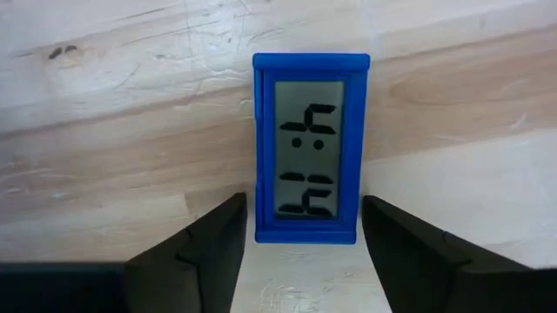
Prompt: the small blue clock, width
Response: 1.3 inches.

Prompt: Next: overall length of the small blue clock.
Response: 2.4 inches.

